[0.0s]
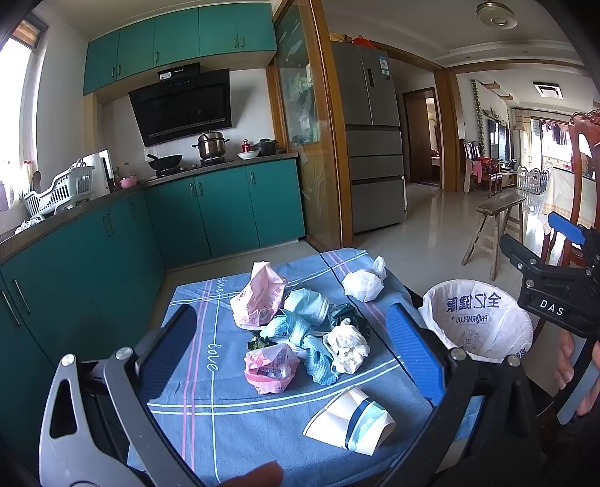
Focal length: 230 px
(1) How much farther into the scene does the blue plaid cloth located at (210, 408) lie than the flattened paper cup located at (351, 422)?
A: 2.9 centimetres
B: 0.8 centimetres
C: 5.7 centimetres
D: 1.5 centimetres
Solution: C
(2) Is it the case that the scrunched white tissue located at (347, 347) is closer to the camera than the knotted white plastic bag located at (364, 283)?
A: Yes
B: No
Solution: A
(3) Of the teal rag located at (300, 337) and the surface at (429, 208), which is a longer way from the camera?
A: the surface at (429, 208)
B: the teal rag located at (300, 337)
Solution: A
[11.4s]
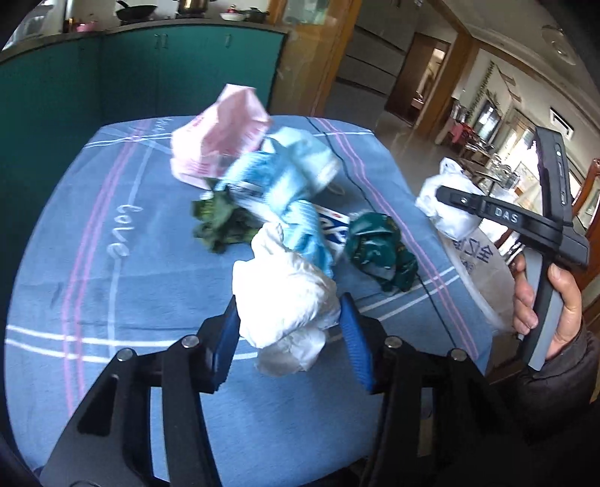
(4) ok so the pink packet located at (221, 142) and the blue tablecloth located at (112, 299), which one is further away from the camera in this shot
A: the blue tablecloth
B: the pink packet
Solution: B
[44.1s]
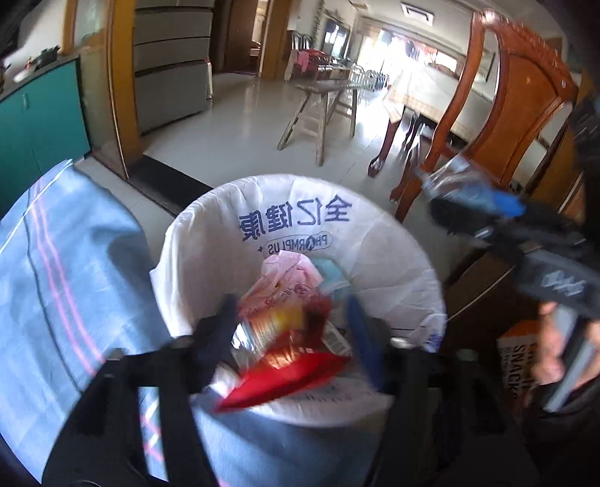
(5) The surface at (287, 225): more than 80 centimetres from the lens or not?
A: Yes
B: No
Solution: B
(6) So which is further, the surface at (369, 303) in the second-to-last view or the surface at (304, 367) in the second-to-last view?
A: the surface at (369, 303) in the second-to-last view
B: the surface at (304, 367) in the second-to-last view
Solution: A
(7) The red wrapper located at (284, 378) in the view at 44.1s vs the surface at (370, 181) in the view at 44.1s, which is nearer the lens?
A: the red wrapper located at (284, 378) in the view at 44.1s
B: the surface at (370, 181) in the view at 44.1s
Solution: A
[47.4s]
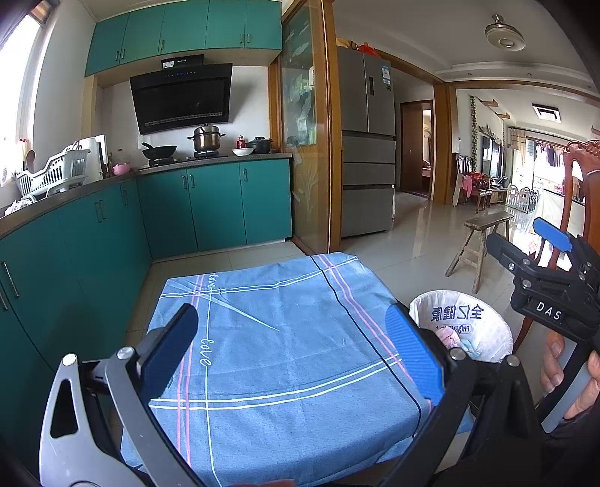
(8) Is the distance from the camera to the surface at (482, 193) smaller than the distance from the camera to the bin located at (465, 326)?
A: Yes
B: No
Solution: B
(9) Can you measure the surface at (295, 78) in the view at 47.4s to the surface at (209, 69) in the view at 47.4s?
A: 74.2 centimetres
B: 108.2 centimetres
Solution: A
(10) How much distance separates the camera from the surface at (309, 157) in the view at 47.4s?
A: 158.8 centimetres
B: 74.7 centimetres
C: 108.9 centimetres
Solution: A
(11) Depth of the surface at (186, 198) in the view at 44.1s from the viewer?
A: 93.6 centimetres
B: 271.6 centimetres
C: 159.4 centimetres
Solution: A
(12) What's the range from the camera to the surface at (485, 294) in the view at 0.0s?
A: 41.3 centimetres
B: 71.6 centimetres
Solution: A
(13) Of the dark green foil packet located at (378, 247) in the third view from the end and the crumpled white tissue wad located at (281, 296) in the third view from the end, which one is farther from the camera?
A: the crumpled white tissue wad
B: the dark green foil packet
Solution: B
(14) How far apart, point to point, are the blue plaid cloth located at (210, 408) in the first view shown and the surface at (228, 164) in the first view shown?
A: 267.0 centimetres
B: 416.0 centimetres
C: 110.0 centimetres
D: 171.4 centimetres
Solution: D
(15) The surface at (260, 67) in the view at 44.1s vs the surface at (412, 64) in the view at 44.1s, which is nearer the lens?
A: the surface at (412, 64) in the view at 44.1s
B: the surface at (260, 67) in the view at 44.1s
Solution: A
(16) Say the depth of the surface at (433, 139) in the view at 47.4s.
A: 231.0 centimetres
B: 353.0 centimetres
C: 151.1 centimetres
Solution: B
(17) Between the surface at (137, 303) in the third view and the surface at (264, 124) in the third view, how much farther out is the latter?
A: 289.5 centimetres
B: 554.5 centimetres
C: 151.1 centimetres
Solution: C
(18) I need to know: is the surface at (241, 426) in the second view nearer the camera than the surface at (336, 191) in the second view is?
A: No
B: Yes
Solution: B
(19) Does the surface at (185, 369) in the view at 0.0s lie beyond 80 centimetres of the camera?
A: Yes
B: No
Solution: B
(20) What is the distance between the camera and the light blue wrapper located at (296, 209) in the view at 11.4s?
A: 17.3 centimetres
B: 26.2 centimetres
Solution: A
